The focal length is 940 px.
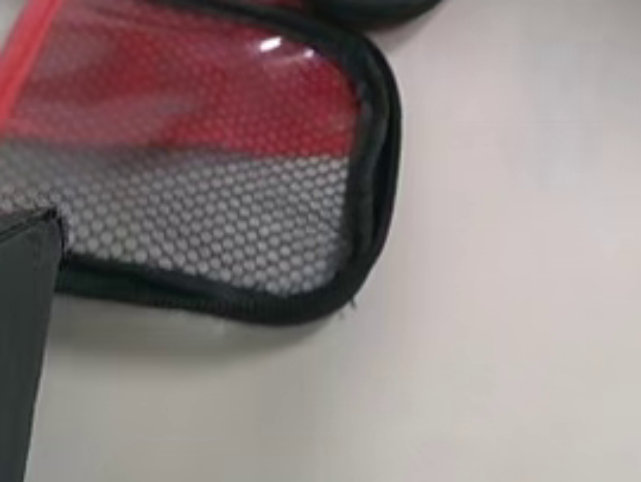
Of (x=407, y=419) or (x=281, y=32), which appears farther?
(x=281, y=32)

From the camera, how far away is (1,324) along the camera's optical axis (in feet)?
0.28

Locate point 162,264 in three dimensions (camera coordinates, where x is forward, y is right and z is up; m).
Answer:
(0.234, -0.039, -0.006)

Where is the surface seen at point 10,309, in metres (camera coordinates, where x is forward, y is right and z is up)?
(0.087, -0.029, -0.006)

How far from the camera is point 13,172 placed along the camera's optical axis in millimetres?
245

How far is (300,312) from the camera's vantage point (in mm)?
231

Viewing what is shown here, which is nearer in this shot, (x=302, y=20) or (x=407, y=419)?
(x=407, y=419)

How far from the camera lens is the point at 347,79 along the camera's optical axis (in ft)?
0.93

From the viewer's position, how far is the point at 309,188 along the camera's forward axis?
258mm

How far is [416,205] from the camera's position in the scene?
0.26 meters

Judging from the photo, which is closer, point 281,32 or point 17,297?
point 17,297

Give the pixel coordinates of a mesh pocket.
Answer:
(183, 193)

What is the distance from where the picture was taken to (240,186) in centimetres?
25.4

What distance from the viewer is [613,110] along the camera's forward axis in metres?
0.29

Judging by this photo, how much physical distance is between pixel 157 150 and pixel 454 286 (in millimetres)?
88

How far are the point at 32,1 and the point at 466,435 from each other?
182mm

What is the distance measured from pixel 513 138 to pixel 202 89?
0.305 ft

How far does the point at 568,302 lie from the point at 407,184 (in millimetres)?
55
